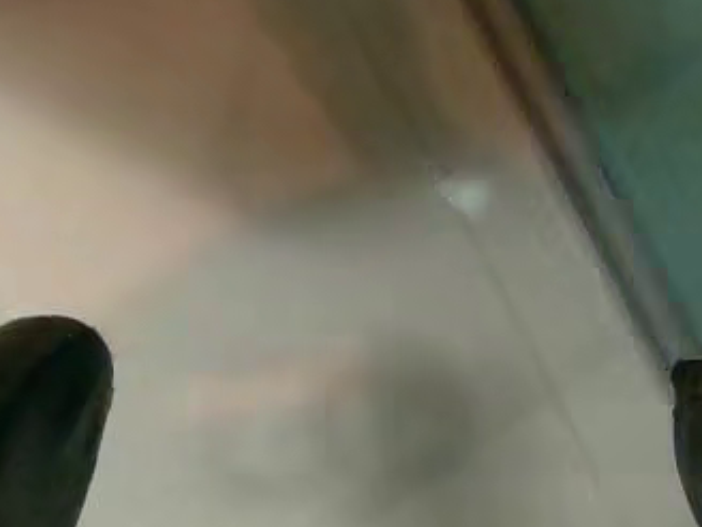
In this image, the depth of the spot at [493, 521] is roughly 0.85 meters.
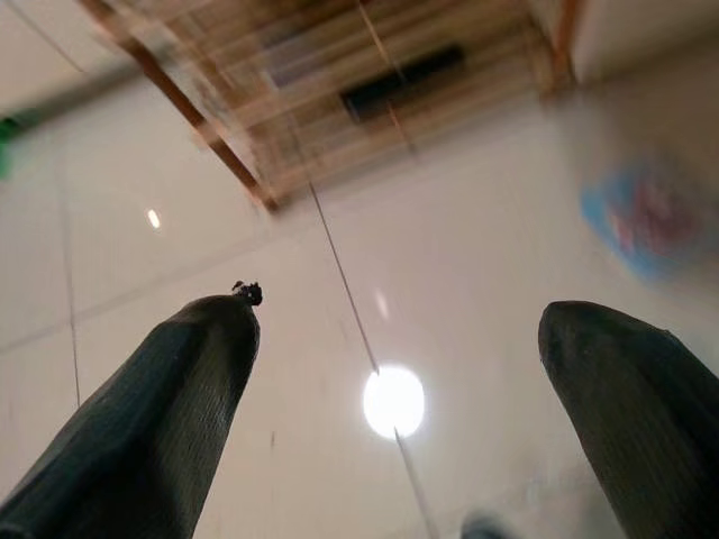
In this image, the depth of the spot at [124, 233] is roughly 1.02 meters.
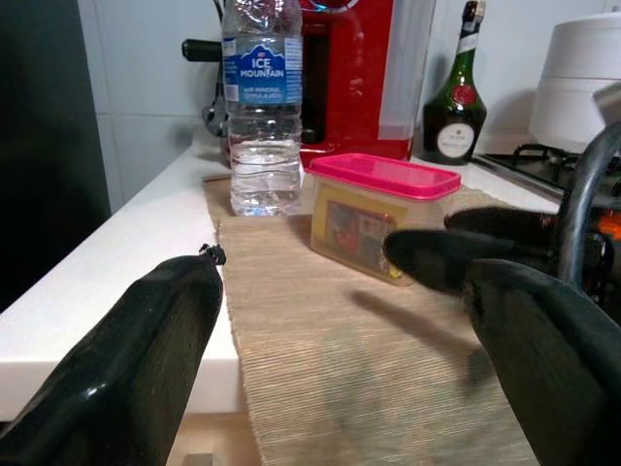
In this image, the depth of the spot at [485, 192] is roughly 0.48 meters.
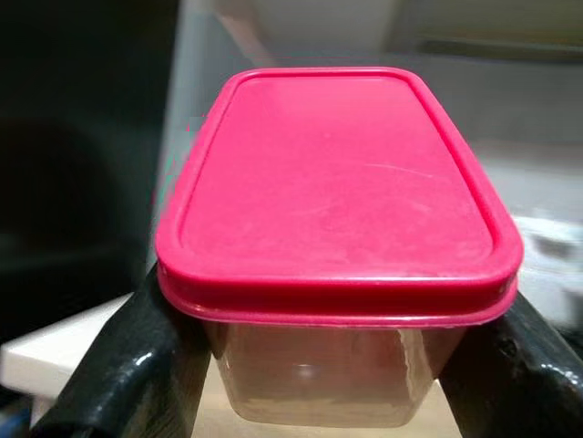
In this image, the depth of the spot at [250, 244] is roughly 0.06 meters.
